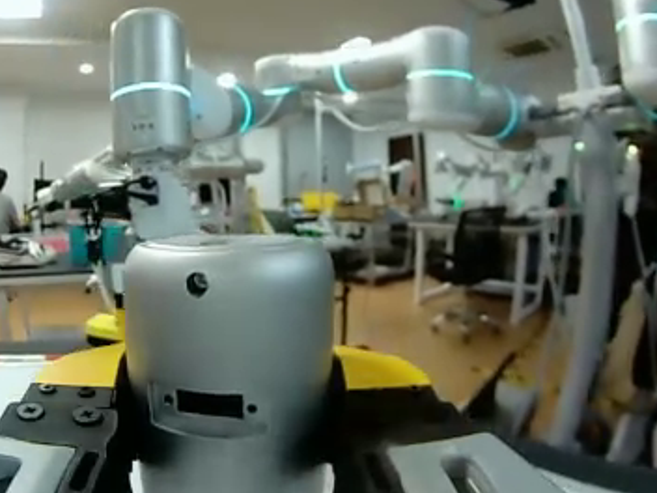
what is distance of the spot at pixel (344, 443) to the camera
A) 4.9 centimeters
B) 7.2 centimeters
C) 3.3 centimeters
B

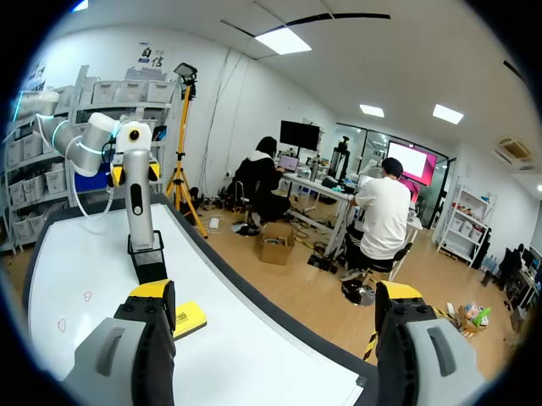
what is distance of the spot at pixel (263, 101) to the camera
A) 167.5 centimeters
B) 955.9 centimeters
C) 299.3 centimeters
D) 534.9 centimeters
C

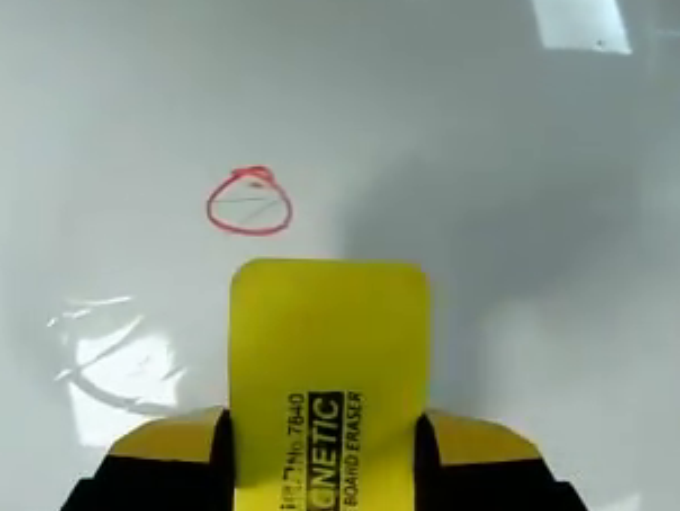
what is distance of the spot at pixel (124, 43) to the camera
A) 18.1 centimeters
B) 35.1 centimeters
A

